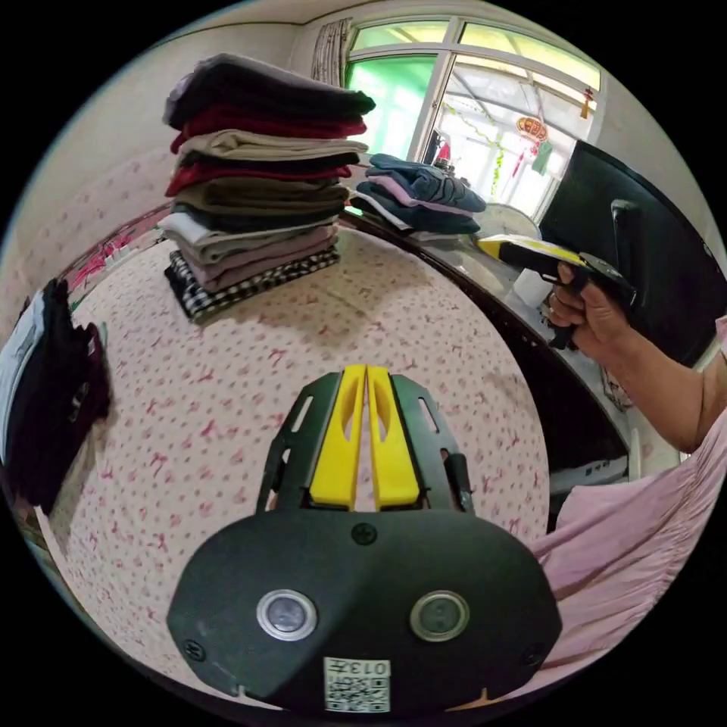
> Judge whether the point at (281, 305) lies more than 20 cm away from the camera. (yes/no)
Yes
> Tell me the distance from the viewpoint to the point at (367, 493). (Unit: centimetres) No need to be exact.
21 cm
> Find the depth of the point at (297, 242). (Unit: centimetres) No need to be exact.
39 cm
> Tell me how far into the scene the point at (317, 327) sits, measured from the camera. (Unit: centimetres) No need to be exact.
36 cm
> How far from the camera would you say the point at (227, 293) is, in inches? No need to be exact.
13 in
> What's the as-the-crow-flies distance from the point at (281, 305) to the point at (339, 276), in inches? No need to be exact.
6 in
